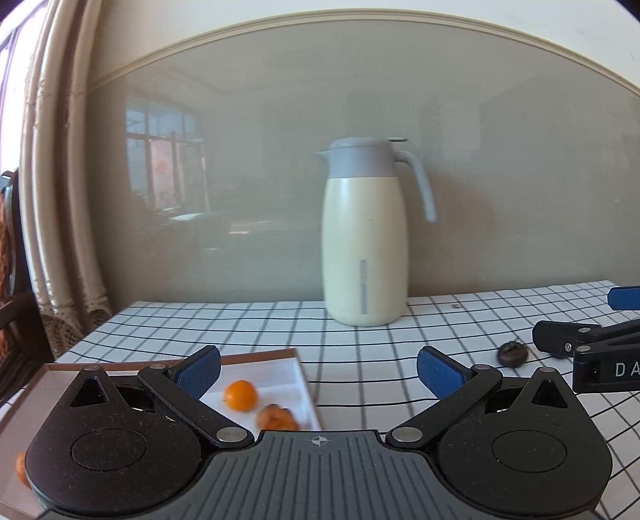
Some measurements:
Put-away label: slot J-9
Q: I need to know which of the point at x=211, y=172 and the shallow brown-rimmed white tray at x=298, y=369 is farther from the camera.
A: the point at x=211, y=172
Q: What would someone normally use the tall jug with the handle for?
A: Holding and pouring drinks
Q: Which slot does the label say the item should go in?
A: Slot J-9
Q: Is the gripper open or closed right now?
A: The gripper is open.
Q: Which one's further back, the grey lid at x=361, y=143 or the point at x=362, y=99?
A: the point at x=362, y=99
Q: Tell me how far into the scene the point at x=112, y=188 sits, measured from the camera.
A: 0.540 metres
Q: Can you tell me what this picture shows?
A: A black gripper is in front of a table with a white checked cover, which holds a cream and grey jug, a white tray with small orange items, and a small dark round object.
